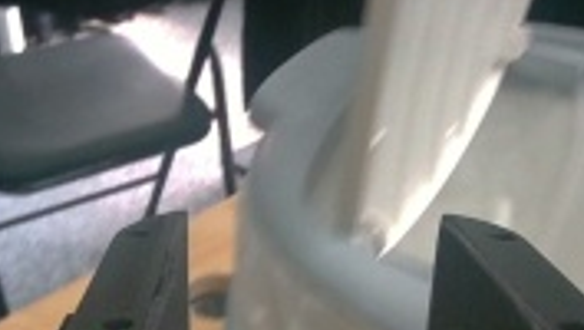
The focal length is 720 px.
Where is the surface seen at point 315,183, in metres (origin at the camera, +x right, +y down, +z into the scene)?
(0.006, 0.005, 0.192)

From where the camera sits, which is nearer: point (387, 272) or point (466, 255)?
point (466, 255)

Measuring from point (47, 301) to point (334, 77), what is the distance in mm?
343

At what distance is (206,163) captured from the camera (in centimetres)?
170.7

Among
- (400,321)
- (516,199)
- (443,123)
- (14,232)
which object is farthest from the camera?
(14,232)

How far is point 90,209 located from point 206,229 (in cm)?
102.2

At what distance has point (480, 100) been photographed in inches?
11.03

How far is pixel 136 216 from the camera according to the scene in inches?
60.07

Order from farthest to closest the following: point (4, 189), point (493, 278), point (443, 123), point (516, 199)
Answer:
point (4, 189) → point (516, 199) → point (443, 123) → point (493, 278)

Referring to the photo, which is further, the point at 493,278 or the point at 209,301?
the point at 209,301

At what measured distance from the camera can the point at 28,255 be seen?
1.396 meters

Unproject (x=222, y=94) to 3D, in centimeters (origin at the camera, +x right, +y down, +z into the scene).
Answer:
(-11.1, -10.9, 114.9)

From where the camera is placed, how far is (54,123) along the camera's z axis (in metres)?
1.024

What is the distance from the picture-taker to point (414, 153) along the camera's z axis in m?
0.211

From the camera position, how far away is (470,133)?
0.891ft

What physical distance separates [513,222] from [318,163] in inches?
6.26

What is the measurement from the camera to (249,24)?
1520 mm

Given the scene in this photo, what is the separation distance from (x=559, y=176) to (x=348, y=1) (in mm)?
1256

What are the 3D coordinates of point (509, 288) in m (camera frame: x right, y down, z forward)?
(0.026, 0.015, 0.085)

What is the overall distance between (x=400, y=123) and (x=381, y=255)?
3.6 centimetres

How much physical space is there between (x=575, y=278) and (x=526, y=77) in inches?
3.74

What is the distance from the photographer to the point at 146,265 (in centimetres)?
9.0

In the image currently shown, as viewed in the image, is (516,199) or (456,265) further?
(516,199)
